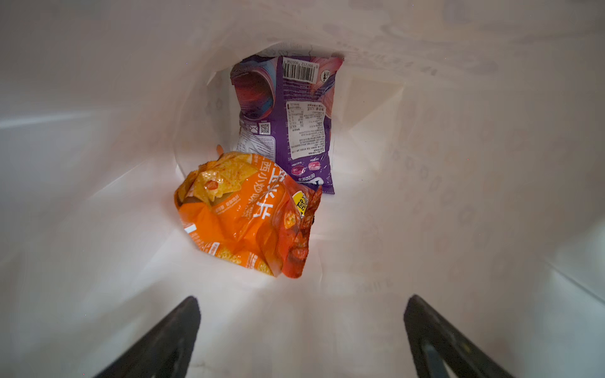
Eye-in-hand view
<question>How far do the arm's fingertips sit from the purple packet near (295,115), in millimeters? No need to be exact. Digits only.</question>
<answer>192</answer>
<question>How far in front of the tool tip does the orange packet near (242,216) sit along the gripper's pointing direction, ignoring sideways offset, in millimeters? No need to be exact. Digits only.</question>
<answer>86</answer>
<question>Checking alignment with the orange packet near (242,216): does the arm go left or right?</question>
<answer>left</answer>
